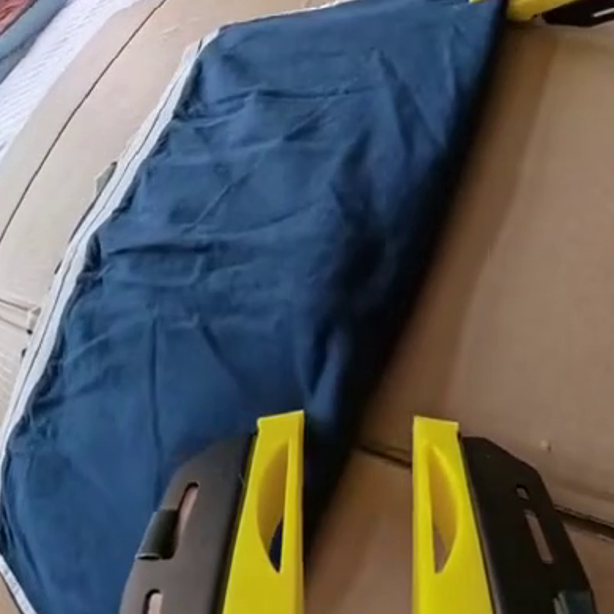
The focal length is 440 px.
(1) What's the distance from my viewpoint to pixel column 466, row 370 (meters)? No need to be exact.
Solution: 0.25 meters.
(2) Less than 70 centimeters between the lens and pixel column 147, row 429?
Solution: Yes.
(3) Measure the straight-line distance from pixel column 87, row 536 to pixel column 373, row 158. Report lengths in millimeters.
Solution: 344 millimeters.
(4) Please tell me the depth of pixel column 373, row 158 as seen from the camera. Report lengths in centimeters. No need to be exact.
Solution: 30 centimeters.
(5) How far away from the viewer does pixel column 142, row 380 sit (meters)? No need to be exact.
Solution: 0.33 meters.
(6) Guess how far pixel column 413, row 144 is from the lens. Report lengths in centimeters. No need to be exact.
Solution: 29 centimeters.
